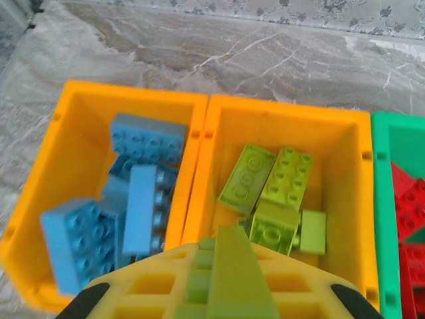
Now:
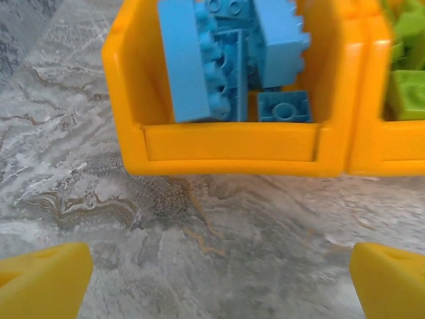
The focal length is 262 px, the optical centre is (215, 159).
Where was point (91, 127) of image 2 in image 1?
hidden
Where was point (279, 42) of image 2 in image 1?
[131, 250]
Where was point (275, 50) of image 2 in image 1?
[130, 252]
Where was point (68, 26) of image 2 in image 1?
[14, 106]
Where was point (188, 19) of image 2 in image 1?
[60, 235]
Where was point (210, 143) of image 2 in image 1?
hidden
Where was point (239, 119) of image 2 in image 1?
hidden
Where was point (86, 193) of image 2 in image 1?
[11, 295]
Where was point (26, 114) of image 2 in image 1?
out of view
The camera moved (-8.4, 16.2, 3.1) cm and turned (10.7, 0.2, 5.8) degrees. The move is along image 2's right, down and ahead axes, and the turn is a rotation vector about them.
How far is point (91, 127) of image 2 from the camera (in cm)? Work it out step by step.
Same point in image 1: hidden, so can't triangulate
Estimated depth ≈ 20.5 cm
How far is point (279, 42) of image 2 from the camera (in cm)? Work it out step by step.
Same point in image 1: (131, 250)
Lens distortion: small
Corrected for the turn = (131, 250) rotated by (-10.7, -0.2, -5.8) degrees = (135, 319)
Disparity in y = 319 - 42 = 277 px
Pixels from centre = 319 - 159 = 160 px
Depth = (focal length · move down - pixels from centre · move ahead) / disparity = (262 · 16.2 - 160 · 3.1) / 277 = (4244.4 - 496) / 277 = 3748.4 / 277 = 13.5 cm
